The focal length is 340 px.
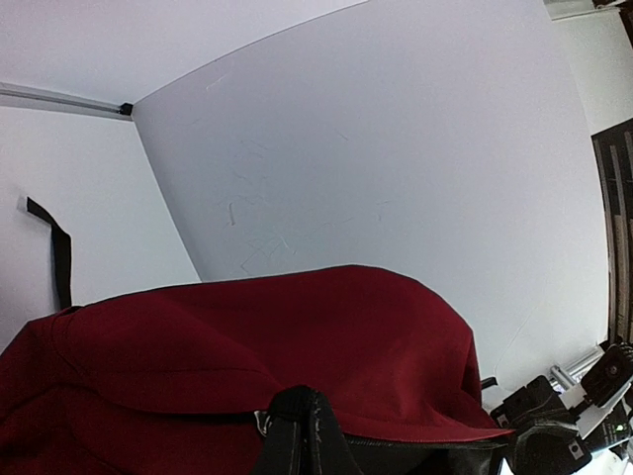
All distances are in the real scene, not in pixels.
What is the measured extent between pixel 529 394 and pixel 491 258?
48.2cm

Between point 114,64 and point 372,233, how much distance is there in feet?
1.843

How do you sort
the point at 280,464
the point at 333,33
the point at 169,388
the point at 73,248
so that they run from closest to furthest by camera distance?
1. the point at 280,464
2. the point at 169,388
3. the point at 73,248
4. the point at 333,33

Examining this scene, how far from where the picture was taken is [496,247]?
0.663m

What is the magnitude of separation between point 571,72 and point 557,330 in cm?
65.7

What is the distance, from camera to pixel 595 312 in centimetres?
69.6

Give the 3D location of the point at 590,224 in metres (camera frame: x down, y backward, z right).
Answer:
(-0.018, -0.645, 0.717)

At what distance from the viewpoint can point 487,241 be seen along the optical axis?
66.1 cm

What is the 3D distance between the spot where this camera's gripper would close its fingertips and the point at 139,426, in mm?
98

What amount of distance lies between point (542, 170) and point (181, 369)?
787 millimetres

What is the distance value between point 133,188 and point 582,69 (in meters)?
1.039

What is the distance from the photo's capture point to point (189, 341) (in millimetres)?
144

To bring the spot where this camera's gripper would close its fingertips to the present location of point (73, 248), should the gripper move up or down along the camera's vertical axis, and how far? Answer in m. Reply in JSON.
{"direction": "up", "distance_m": 0.030}

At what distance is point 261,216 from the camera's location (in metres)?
0.663

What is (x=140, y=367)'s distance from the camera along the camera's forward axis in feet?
0.444

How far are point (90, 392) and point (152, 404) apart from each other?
0.149 feet

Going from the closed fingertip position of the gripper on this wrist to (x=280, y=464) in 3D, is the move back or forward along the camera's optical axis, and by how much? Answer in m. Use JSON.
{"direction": "back", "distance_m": 0.036}

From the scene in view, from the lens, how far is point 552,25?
1.792ft

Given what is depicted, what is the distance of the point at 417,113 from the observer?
0.612 metres

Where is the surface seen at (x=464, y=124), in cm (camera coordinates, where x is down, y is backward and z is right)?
(-21.8, -61.2, 31.8)

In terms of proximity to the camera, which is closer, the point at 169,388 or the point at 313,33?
the point at 169,388

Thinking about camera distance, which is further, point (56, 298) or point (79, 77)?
point (79, 77)

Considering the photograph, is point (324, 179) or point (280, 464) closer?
point (280, 464)

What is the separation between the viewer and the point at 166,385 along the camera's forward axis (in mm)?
130

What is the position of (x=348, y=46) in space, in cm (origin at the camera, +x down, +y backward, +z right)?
(-36.1, -58.8, 7.9)

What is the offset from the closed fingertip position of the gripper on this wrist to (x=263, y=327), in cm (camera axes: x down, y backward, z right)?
(-0.2, -7.5, -2.3)

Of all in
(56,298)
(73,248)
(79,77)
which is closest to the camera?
(56,298)
